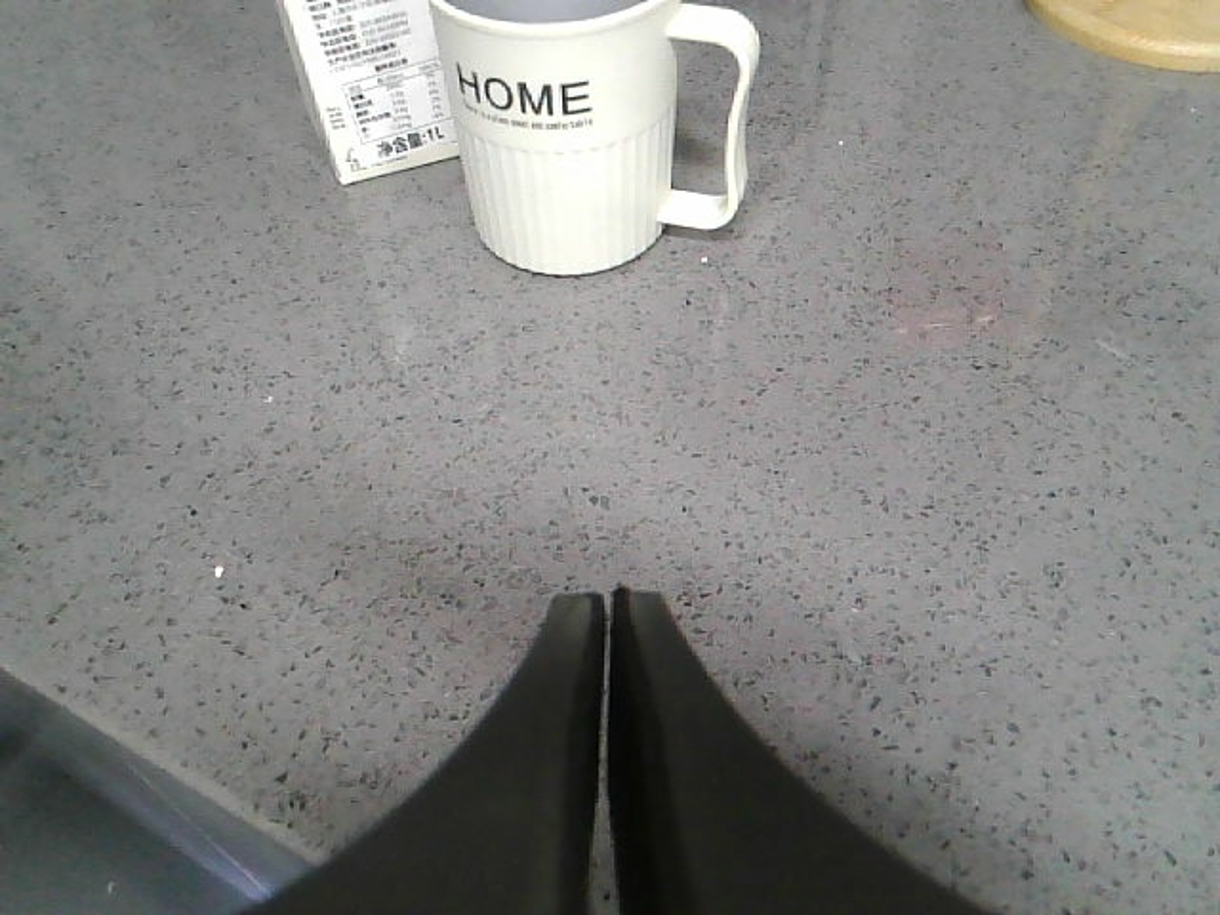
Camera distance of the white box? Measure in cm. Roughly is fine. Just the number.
35
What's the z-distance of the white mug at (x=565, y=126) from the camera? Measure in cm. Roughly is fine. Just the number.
29
